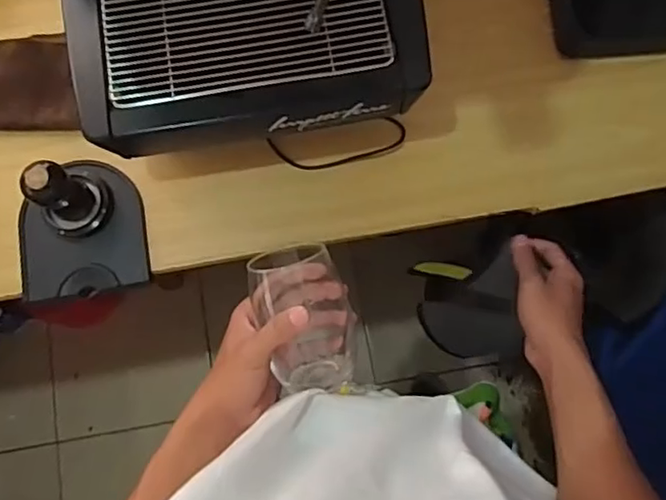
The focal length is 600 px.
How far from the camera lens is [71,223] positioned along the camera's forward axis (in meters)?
0.60

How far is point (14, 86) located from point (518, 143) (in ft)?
1.78

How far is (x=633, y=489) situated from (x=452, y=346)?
1.121ft

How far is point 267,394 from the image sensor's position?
1.728 feet

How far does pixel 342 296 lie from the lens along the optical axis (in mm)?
530

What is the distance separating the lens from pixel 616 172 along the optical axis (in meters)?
0.62

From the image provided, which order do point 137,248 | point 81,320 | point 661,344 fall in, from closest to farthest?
point 137,248
point 661,344
point 81,320

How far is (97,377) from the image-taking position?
59.20 inches

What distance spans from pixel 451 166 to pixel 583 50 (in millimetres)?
191

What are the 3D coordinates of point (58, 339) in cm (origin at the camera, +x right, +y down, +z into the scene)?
(-67.5, 21.9, 147.6)

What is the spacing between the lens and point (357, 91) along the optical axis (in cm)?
51.5

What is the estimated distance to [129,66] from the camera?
517 mm

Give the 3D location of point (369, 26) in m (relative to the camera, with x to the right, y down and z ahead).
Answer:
(0.032, -0.197, 0.521)

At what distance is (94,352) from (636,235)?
4.108 feet

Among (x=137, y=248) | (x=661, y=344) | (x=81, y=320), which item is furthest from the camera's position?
(x=81, y=320)

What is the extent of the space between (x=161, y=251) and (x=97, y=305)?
37.53 inches

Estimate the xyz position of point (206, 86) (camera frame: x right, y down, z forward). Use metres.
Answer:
(-0.111, -0.143, 0.521)

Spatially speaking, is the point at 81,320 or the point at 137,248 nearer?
the point at 137,248

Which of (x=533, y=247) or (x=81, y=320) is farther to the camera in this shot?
(x=81, y=320)

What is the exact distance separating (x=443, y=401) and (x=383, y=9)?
340 mm

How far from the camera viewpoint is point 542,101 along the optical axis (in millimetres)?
643

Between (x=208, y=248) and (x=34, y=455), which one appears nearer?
(x=208, y=248)

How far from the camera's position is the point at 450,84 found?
26.00 inches
